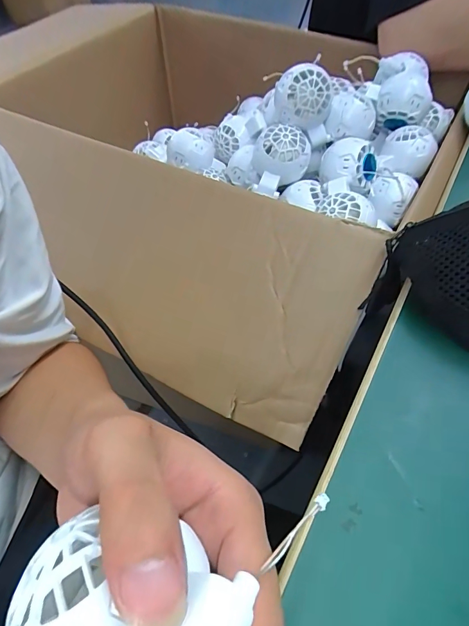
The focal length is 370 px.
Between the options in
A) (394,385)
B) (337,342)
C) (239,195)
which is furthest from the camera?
(239,195)

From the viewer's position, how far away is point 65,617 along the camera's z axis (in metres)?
0.100

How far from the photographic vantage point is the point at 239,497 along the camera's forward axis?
0.146m

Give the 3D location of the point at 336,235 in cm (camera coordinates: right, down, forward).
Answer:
(8.5, -6.4, 31.0)

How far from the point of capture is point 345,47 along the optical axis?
56.6cm

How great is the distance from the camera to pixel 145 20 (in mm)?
627

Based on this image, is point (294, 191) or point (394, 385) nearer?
point (394, 385)

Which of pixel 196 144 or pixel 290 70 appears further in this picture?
pixel 196 144

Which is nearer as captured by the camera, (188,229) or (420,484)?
(420,484)

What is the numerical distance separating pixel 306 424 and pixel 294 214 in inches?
7.13

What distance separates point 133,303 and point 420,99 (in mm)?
424

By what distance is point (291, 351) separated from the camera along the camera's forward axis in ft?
1.035

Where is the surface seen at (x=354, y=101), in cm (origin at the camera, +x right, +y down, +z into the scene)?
(13.5, -23.8, 41.9)

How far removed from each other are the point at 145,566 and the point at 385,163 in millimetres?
454

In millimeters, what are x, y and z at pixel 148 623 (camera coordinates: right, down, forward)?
(-22, 78, 93)

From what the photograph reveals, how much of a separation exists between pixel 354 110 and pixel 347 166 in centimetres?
7.9

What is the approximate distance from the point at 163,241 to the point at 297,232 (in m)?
0.177

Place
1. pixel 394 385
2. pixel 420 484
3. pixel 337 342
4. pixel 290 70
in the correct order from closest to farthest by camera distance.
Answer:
pixel 420 484
pixel 394 385
pixel 337 342
pixel 290 70

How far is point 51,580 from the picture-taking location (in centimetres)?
10.8

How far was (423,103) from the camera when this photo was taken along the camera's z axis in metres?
0.416

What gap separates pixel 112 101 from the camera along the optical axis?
758mm

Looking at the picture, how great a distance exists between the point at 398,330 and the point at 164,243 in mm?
286

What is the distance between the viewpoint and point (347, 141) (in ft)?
1.318
